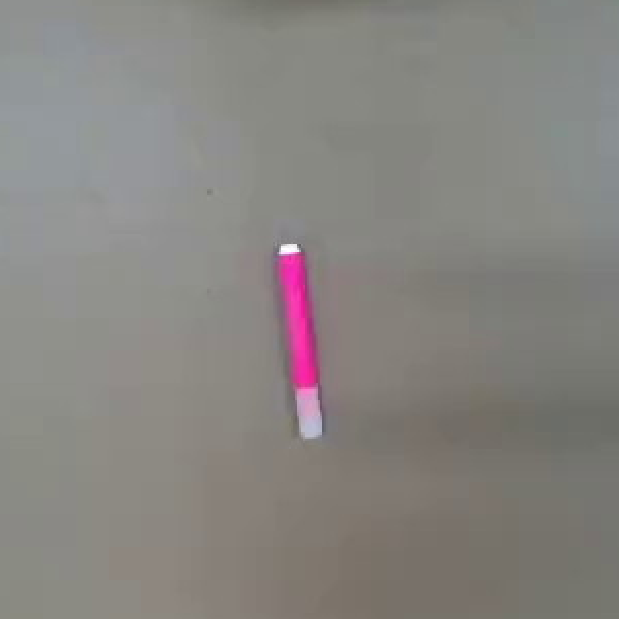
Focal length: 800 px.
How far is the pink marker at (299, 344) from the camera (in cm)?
55.3
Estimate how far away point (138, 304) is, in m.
0.54
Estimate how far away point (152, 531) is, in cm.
58.6
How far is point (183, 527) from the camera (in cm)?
58.5
